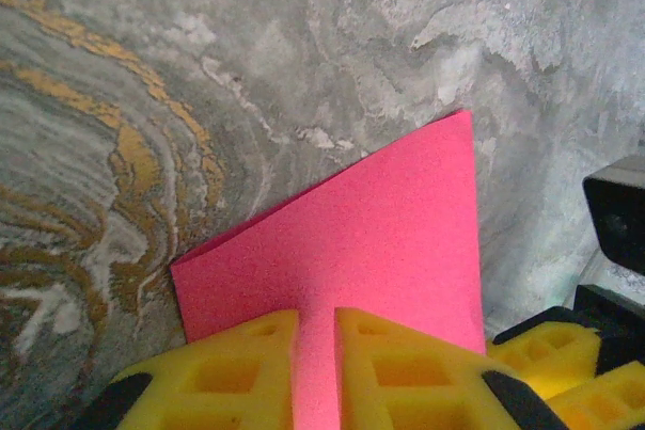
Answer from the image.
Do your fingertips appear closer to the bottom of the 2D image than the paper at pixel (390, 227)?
yes
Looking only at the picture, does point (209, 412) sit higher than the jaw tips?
no
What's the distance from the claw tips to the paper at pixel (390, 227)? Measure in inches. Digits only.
1.3
